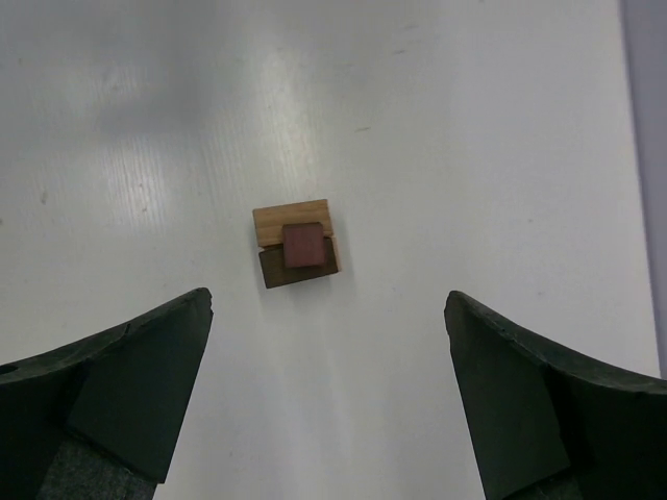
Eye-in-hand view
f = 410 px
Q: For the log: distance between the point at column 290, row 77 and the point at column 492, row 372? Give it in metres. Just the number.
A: 0.365
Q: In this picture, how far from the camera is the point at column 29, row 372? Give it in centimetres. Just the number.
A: 7.3
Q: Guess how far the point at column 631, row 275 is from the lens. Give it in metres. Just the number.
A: 0.473
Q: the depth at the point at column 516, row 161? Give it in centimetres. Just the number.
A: 44.2
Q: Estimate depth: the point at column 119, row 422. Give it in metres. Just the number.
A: 0.090
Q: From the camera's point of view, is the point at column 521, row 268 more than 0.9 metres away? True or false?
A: False.
